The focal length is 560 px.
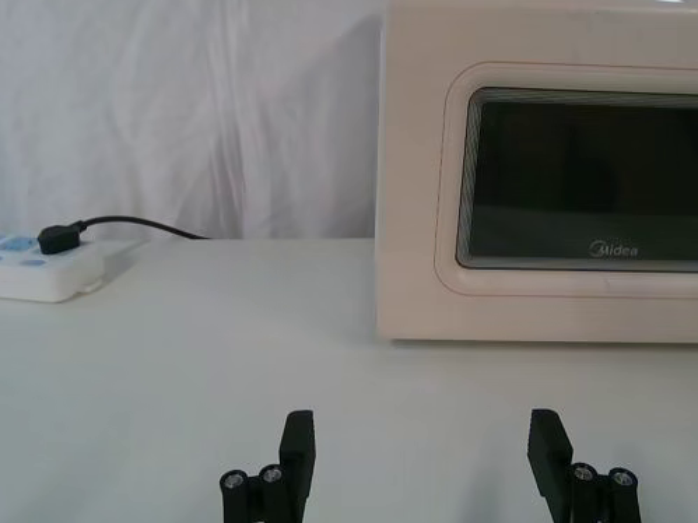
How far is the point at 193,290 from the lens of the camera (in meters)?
0.515

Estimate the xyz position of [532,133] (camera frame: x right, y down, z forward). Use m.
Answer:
(0.118, -0.082, 0.345)

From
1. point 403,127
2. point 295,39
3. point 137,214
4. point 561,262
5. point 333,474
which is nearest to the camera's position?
point 333,474

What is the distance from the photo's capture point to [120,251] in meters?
0.597

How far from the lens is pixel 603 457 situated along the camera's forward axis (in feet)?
1.025

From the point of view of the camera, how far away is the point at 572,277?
385 millimetres

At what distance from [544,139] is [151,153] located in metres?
0.464

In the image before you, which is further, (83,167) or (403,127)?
(83,167)

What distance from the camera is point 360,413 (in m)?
0.356

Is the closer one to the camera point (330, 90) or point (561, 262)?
point (561, 262)

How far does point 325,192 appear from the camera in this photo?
0.676 m

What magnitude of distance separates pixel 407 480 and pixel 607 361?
192mm

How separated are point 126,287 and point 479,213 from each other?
331 millimetres

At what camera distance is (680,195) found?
0.362 metres

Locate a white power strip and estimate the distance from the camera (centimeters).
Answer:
(17, 270), 48.9 centimeters

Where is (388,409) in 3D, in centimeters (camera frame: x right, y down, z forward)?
(2.6, 9.4, 35.8)

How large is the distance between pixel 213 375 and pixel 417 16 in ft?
0.889

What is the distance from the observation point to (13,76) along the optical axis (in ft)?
2.012
